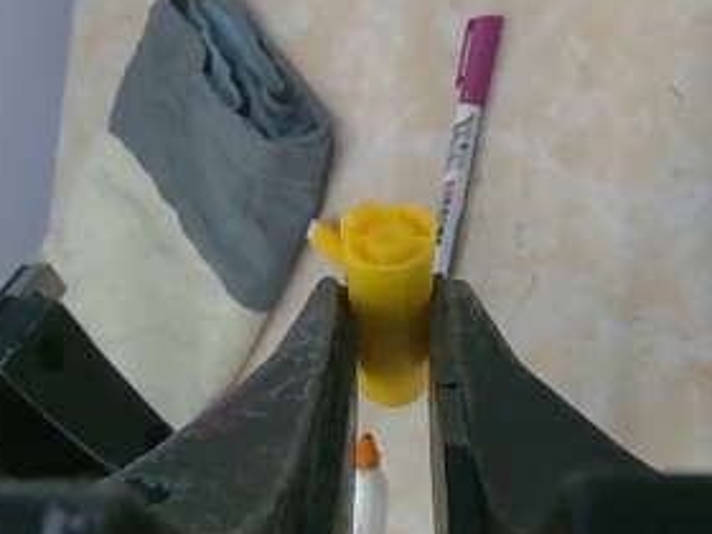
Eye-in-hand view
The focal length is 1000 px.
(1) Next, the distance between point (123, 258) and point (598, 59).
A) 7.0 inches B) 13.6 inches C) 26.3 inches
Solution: B) 13.6 inches
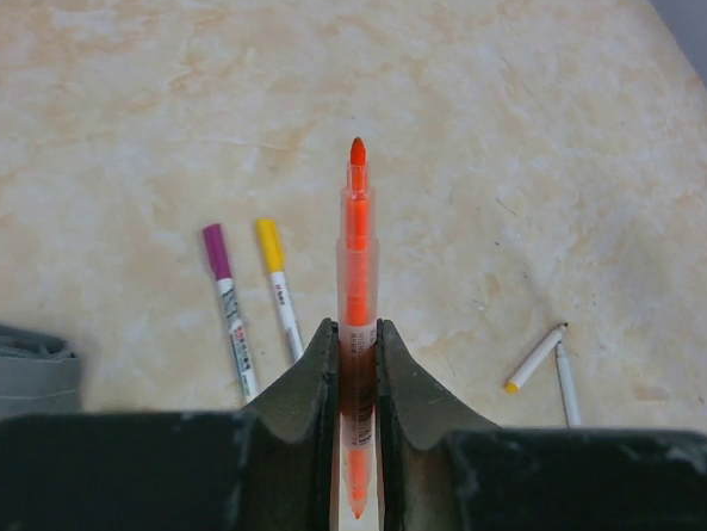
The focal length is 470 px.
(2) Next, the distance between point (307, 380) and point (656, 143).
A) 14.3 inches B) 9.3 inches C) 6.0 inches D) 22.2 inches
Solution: D) 22.2 inches
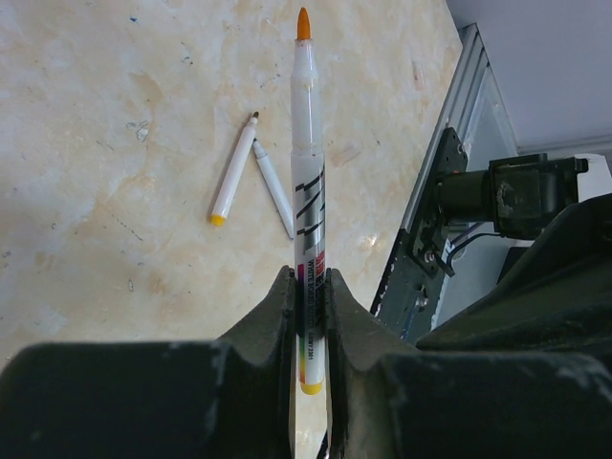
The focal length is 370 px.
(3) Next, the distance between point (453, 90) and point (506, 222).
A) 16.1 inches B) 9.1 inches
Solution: B) 9.1 inches
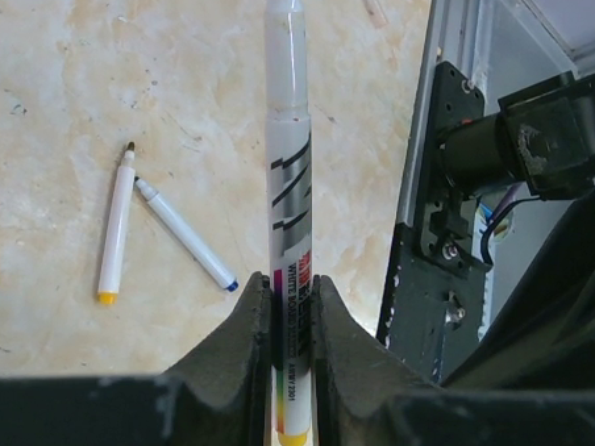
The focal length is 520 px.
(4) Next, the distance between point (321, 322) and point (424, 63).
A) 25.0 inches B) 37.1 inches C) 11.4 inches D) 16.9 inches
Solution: D) 16.9 inches
